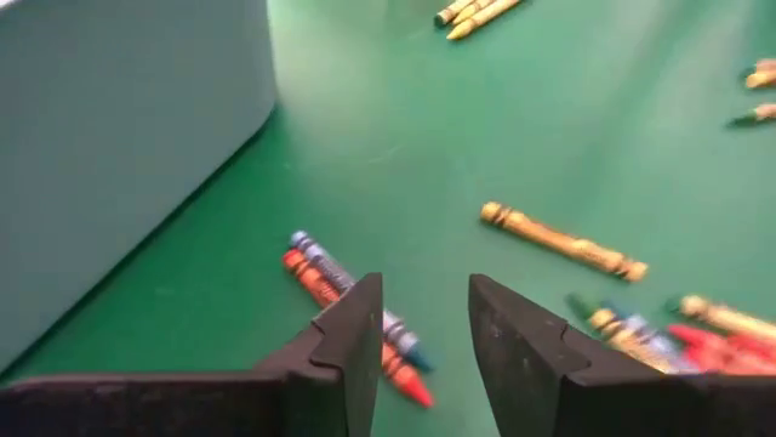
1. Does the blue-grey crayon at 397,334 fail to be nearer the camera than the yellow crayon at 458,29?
no
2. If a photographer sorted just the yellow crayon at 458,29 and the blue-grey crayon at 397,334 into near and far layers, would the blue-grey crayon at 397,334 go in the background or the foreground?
the foreground
